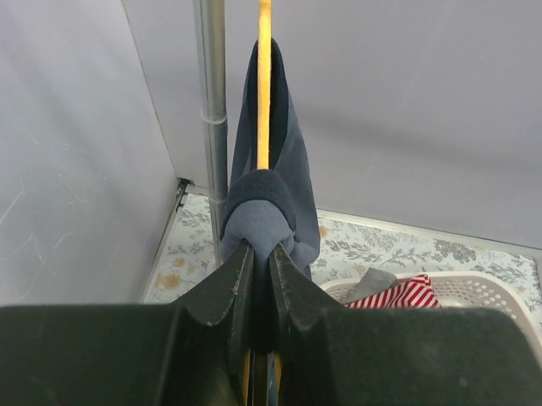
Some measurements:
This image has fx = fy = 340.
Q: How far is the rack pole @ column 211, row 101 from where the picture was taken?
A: about 26.3 cm
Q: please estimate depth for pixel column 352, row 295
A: about 52.6 cm
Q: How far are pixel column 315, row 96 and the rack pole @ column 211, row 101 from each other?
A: about 26.2 cm
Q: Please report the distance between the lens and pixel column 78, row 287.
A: about 41.4 cm
